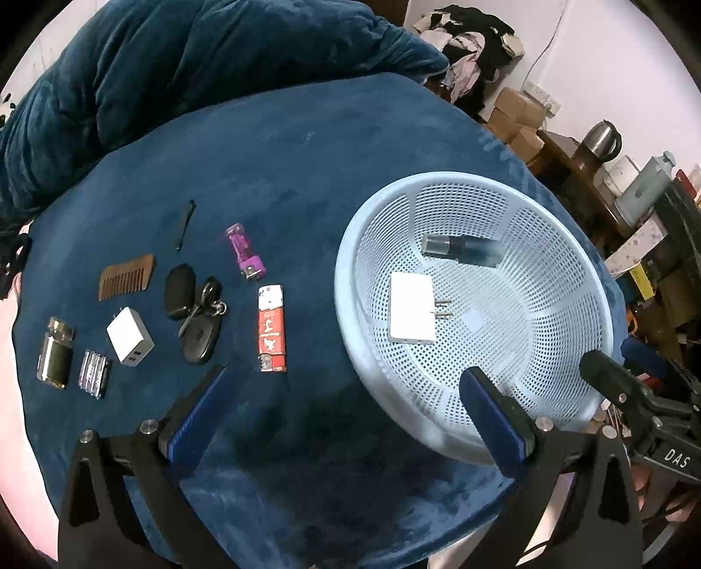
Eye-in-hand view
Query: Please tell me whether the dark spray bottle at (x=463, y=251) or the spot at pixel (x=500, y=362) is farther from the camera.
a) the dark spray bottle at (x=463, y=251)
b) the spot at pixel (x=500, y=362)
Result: a)
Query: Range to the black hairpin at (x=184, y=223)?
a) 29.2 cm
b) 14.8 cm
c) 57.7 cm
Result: a)
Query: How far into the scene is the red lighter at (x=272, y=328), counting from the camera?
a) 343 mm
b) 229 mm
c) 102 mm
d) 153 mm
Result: b)
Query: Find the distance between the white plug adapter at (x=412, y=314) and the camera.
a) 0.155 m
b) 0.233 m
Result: b)
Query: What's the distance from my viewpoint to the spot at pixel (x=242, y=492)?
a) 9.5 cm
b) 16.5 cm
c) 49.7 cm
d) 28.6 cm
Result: b)
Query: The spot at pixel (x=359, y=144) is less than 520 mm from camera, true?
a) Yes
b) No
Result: a)
